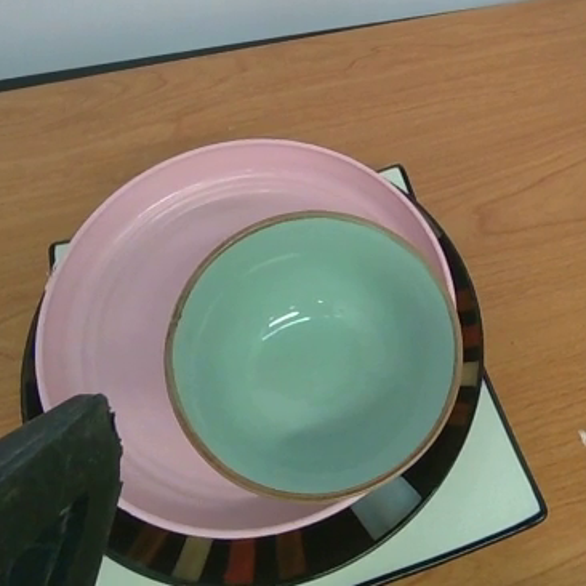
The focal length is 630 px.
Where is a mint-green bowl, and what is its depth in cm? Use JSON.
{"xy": [316, 353], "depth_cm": 28.8}
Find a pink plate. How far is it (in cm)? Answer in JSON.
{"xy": [116, 285], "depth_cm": 32.1}
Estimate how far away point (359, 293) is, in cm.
29.1
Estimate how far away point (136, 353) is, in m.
0.307
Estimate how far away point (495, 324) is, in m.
0.366
